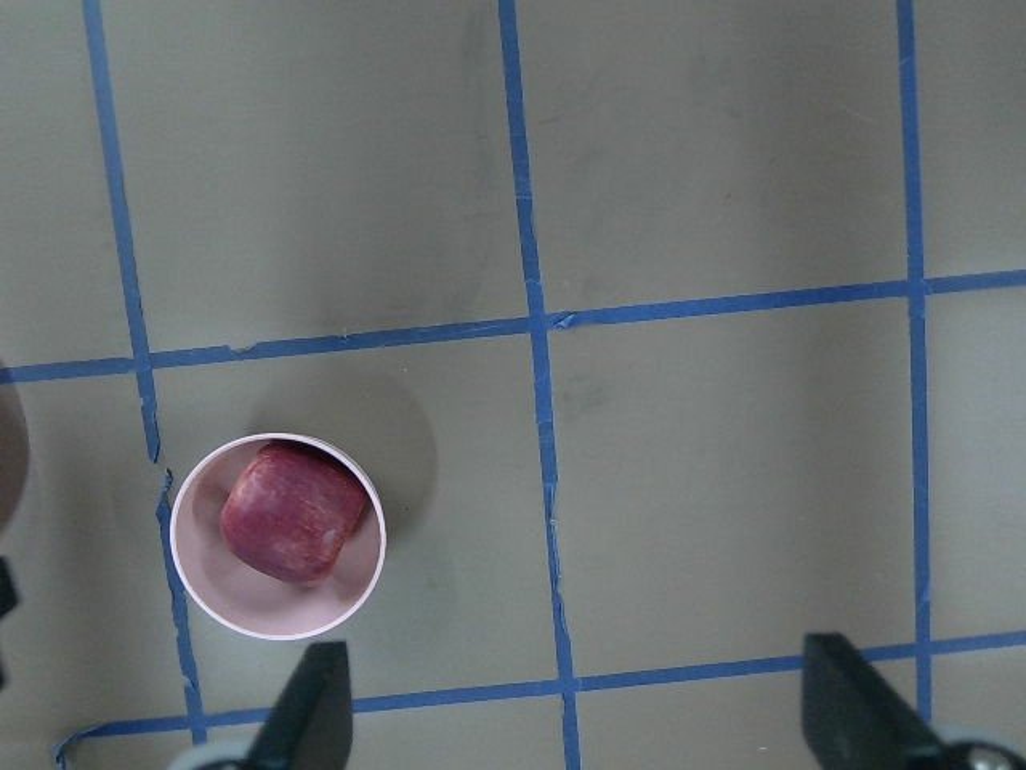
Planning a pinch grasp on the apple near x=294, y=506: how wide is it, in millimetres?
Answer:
69 mm
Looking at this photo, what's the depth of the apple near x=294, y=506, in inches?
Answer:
17 in
